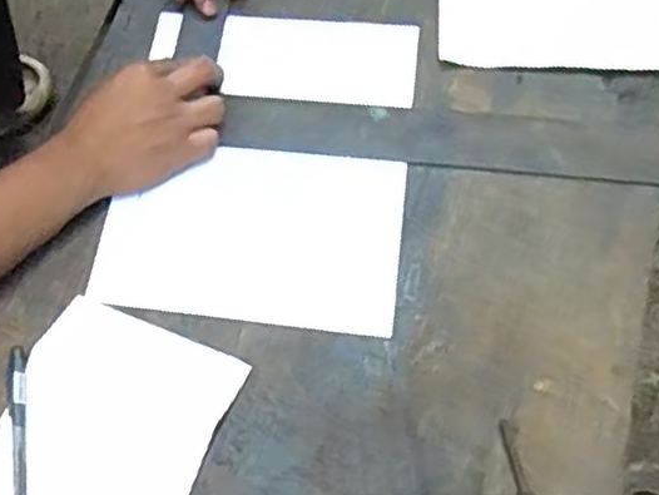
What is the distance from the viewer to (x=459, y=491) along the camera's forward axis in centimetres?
53.2

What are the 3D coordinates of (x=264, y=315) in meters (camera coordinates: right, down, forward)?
(-0.046, 0.048, 0.598)

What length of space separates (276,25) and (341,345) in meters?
0.301

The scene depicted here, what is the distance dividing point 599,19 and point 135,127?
381mm

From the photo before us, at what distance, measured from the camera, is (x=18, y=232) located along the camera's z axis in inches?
22.66

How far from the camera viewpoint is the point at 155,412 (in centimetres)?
54.9

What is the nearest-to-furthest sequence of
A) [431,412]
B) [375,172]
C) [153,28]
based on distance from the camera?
[431,412] → [375,172] → [153,28]

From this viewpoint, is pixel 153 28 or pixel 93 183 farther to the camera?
pixel 153 28

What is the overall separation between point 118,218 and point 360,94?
220 mm

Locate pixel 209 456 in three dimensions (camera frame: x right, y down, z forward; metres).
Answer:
(-0.077, 0.135, 0.534)

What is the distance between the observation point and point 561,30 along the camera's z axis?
2.354 feet

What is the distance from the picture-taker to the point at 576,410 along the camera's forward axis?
0.566 m

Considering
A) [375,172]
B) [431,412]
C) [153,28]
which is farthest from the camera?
[153,28]

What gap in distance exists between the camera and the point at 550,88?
697 mm

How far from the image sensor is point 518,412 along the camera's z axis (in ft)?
1.849

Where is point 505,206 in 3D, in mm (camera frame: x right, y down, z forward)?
(126, -29, 641)

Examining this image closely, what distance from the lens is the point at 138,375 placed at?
0.563 m

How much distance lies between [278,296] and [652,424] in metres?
0.468

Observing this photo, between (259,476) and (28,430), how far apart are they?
15.7 centimetres

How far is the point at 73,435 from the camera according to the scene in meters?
0.535

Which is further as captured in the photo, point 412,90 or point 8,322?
point 412,90

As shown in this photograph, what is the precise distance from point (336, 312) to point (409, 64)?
22.9 cm

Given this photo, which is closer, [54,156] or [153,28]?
[54,156]
